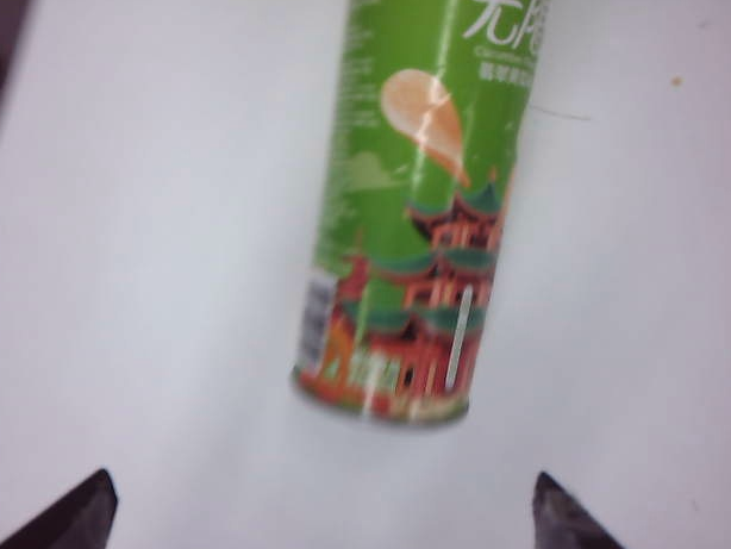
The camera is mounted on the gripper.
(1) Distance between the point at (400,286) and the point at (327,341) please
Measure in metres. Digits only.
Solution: 0.03
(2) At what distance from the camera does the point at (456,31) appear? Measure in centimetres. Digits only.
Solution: 15
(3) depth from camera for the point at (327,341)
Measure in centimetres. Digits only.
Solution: 17
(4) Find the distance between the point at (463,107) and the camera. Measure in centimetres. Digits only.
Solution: 15
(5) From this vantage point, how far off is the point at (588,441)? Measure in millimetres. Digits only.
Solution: 230
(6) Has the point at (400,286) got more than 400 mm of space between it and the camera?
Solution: no
